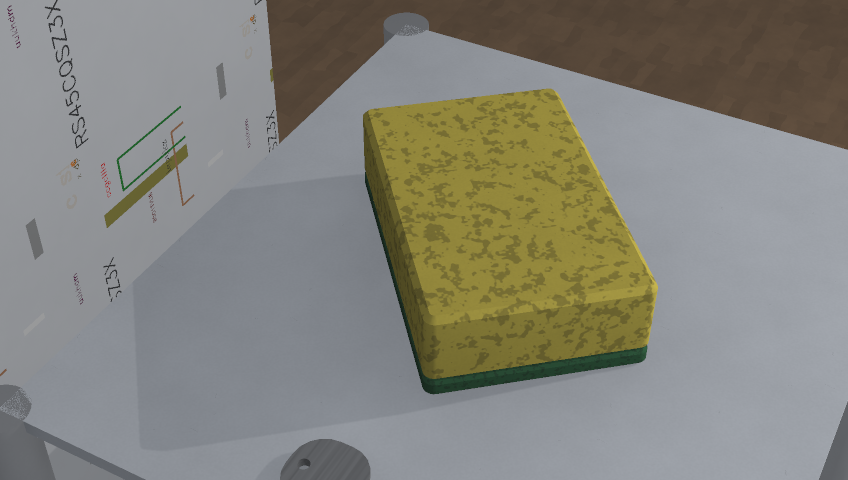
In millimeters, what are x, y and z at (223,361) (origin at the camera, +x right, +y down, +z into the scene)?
(-64, 39, 394)

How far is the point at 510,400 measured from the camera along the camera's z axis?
382 millimetres

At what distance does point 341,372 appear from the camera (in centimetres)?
39.1

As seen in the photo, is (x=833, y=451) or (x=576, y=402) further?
(x=833, y=451)

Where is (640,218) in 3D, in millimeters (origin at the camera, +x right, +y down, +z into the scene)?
(79, -8, 449)

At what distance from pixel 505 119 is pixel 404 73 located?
3.73 inches

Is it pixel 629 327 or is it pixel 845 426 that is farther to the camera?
pixel 845 426

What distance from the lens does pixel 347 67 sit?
2.344m

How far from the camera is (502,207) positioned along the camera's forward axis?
40.1 cm

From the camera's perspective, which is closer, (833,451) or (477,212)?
(477,212)

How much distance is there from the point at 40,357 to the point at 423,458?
0.489 metres

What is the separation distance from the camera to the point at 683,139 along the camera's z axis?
48.6cm

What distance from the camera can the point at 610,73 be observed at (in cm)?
233.2

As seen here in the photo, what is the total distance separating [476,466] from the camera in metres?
0.362

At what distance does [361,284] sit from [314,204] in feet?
0.156

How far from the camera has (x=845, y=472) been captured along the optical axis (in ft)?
1.877

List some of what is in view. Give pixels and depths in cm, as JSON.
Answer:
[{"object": "sponge", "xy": [503, 242], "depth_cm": 38.8}]

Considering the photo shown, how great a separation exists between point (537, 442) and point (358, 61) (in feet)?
6.686
